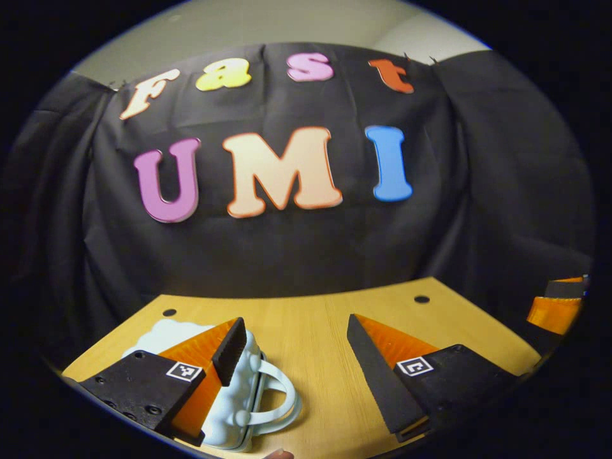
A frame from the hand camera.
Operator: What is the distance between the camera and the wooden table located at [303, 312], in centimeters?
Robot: roughly 57cm
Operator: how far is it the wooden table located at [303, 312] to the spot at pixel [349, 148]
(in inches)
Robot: roughly 23in
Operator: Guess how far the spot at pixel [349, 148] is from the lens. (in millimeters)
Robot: roughly 583mm
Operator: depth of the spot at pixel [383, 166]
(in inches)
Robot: roughly 24in
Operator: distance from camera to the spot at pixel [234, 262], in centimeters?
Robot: roughly 62cm
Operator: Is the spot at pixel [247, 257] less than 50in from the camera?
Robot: yep
